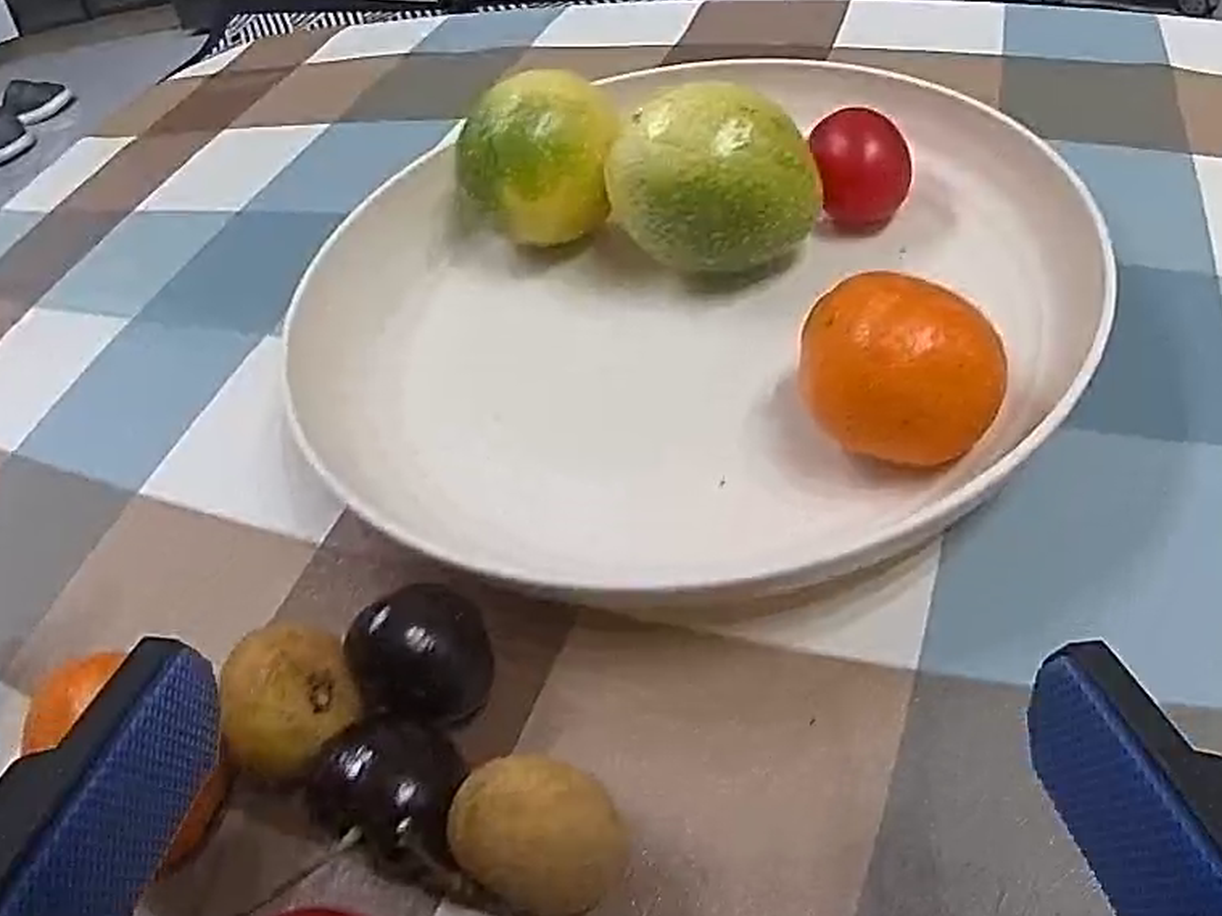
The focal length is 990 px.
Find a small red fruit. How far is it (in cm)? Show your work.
Pixel: (862, 168)
Endpoints: (849, 107), (878, 229)
Apparent size = sqrt((878 - 849)^2 + (229 - 107)^2) = 125 px
True size ≈ 3.1 cm
Depth = focal length * true size / apparent size = 990 * 3.1 / 125 = 24.6 cm
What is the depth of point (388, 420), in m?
0.215
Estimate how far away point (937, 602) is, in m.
0.162
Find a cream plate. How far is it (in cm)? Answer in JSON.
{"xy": [564, 425], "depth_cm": 21.0}
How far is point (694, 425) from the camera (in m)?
0.203
